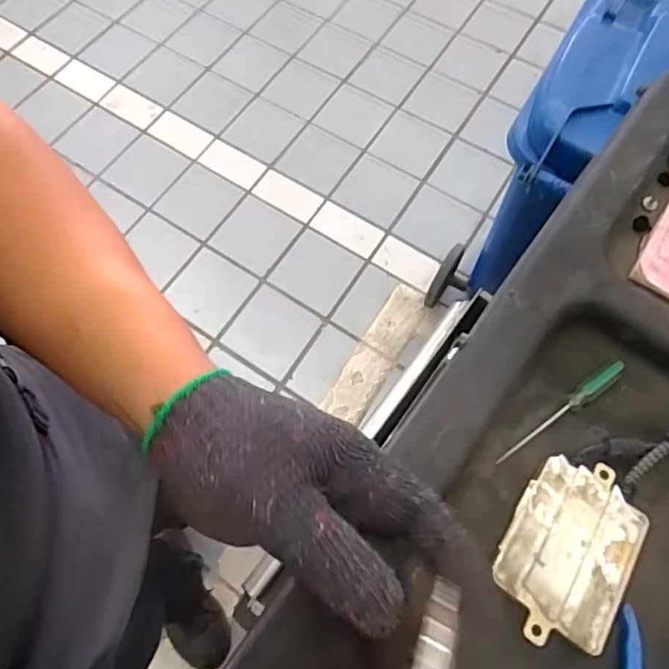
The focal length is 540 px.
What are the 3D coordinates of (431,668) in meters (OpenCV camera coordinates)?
(0.036, 0.121, 0.218)

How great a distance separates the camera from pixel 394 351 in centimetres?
144.1

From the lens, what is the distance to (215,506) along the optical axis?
0.248 metres

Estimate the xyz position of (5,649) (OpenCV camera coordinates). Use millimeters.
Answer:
(-175, 164, 312)

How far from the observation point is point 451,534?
25.4 centimetres

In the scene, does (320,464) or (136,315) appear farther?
(136,315)

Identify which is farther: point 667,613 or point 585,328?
point 585,328

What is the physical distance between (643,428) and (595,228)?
0.502ft

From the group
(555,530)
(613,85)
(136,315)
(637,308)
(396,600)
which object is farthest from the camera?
(613,85)

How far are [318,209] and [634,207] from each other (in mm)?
1155

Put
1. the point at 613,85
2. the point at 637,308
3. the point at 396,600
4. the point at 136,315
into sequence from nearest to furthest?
1. the point at 396,600
2. the point at 136,315
3. the point at 637,308
4. the point at 613,85

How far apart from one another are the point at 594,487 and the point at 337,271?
1.176 metres

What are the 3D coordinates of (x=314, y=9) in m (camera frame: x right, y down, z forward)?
(-0.071, -1.194, 1.846)

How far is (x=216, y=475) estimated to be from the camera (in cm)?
24.0

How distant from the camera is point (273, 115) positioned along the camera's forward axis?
164.1 centimetres

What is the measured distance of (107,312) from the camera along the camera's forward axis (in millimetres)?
280

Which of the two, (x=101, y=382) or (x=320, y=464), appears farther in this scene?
(x=101, y=382)

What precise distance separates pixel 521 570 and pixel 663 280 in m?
0.253

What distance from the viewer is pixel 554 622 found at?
34.3 centimetres

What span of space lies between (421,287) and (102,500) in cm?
112.8

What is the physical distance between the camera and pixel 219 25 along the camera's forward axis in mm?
1730

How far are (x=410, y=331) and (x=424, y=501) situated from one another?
119.9 centimetres

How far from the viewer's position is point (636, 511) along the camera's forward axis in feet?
1.213
